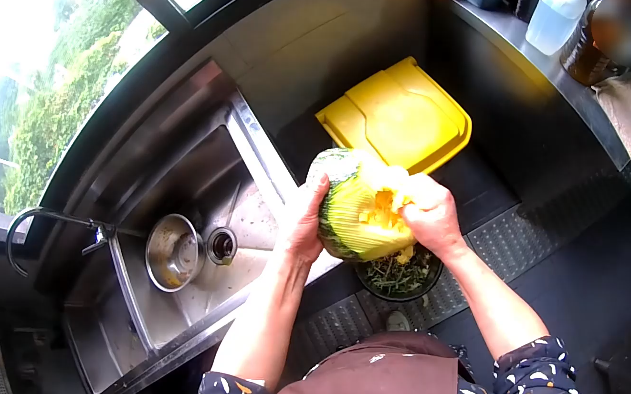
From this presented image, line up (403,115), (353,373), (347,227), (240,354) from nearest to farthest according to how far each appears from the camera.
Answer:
(353,373)
(240,354)
(347,227)
(403,115)

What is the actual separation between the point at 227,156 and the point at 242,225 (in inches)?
8.84

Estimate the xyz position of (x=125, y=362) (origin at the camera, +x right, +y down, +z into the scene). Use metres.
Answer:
(-0.843, 0.651, 0.906)

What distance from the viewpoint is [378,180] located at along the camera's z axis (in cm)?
37.7

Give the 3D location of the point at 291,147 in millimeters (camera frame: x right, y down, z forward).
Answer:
(-102, -210, 1218)

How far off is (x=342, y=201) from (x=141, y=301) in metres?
0.717

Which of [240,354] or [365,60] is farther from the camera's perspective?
[365,60]

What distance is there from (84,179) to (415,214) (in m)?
0.927

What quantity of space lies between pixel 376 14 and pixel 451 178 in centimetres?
84.4

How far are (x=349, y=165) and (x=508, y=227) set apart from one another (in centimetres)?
119.8

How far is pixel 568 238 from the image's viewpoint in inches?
41.00

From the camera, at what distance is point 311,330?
4.171 ft

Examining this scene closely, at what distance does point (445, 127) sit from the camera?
808 millimetres

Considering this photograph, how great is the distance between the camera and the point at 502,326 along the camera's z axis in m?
0.270

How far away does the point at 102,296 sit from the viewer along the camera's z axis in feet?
3.380

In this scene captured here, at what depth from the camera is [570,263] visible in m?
1.015

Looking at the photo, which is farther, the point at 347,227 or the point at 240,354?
the point at 347,227

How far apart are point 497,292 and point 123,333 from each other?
4.323 ft

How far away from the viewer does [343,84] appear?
1.091 metres

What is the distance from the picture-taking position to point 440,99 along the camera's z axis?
2.778 feet

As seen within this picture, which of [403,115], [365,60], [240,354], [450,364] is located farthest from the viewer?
[365,60]

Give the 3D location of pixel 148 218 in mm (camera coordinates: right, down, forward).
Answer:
(-546, 50, 845)
